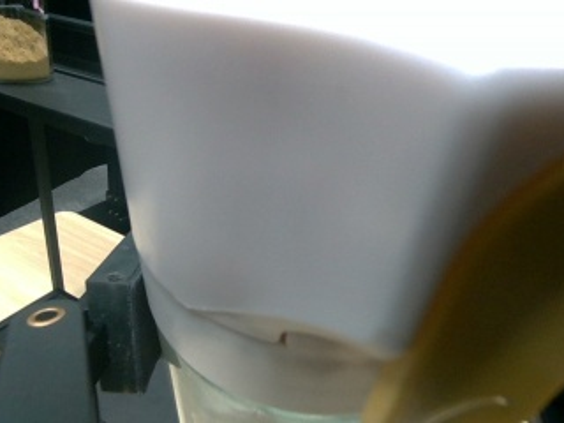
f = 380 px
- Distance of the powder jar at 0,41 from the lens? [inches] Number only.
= 10.3
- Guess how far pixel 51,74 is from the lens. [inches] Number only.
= 11.6
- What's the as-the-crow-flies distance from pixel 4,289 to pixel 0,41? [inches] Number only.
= 11.1
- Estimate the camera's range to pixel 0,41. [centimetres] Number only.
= 26.1
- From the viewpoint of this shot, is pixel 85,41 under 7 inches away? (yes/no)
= no
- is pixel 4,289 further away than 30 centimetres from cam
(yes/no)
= yes
